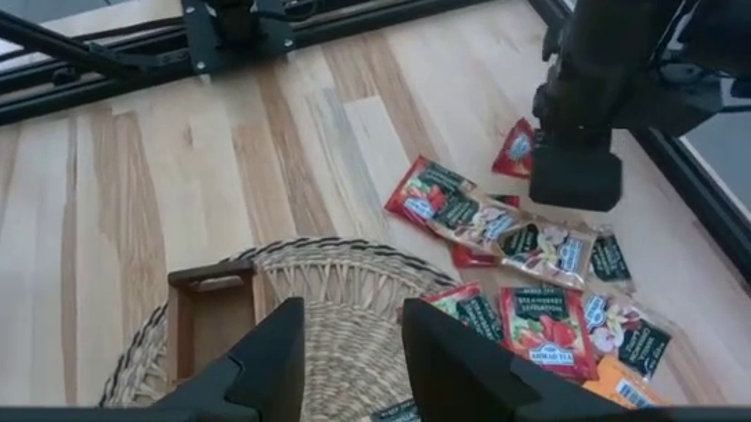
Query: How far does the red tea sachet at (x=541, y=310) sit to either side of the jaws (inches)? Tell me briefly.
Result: 7.2 in to the right, more or less.
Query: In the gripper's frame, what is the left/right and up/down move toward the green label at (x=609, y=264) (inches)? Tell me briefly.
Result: It's 9.9 in to the right and 4.2 in down.
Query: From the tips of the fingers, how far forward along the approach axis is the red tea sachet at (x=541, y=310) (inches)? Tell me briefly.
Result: Around 9.2 in forward.
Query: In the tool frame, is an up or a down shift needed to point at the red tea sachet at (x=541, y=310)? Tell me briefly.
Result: Go down.
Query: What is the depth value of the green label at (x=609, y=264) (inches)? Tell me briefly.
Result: 15.4 in, roughly.
